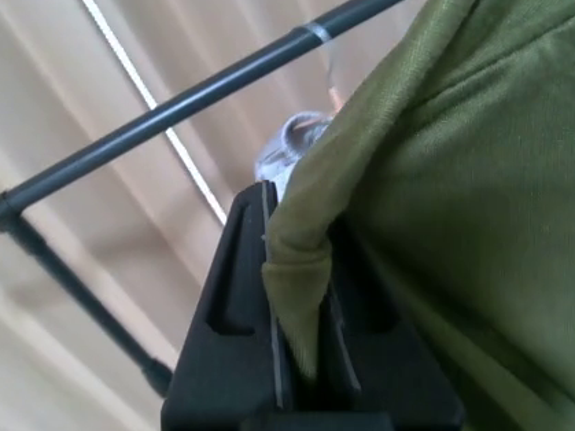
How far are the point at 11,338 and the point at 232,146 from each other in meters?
0.568

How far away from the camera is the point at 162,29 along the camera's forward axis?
1.967 feet

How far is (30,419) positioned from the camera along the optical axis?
92.6cm

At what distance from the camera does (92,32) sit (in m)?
0.565

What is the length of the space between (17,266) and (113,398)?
39.5 centimetres

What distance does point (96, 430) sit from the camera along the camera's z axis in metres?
0.996

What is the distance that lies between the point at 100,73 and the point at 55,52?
6.3 cm

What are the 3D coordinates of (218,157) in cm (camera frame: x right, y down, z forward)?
(-11.1, -9.1, 69.6)

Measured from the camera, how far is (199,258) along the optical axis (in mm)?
831

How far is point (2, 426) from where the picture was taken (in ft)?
3.000

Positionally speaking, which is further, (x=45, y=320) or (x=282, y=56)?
(x=45, y=320)

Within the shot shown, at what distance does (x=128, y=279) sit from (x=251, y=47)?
17.63 inches

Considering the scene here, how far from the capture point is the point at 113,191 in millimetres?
717

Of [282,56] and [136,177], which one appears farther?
[136,177]

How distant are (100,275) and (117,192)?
14.8 cm

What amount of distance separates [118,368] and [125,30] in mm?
668

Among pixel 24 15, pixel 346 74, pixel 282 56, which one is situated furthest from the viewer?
pixel 346 74

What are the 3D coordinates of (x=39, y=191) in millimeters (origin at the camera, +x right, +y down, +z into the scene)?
(-229, -22, 389)

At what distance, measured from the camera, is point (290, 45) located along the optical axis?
376 mm

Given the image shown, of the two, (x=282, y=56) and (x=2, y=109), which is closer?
(x=282, y=56)

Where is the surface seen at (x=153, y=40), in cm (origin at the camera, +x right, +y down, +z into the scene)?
(-18.6, -24.0, 59.8)

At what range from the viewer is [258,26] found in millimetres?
630

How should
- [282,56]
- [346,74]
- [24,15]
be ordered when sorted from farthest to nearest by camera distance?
[346,74], [24,15], [282,56]
